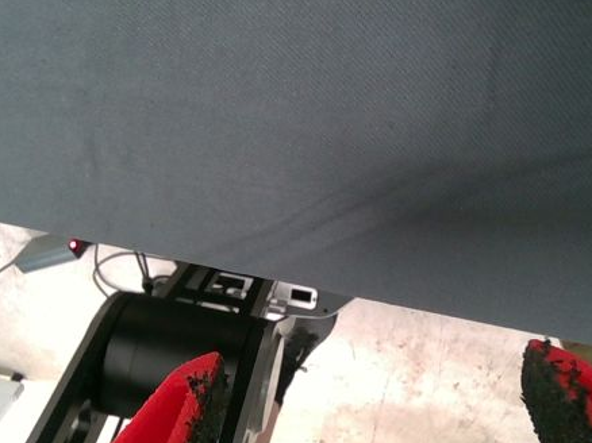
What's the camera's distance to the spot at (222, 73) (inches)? 6.2 inches
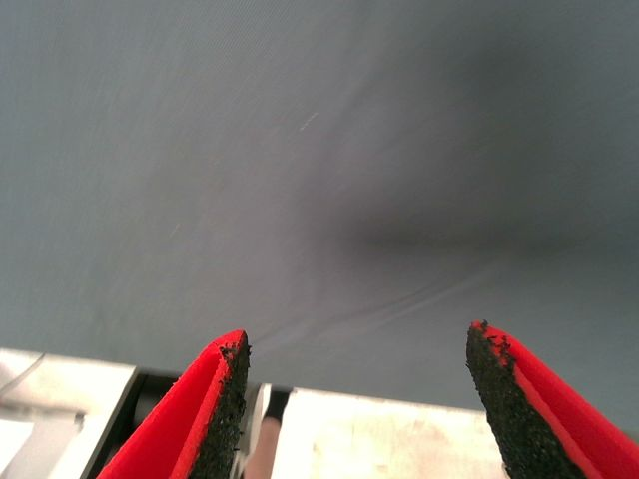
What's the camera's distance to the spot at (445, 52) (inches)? 5.2 inches
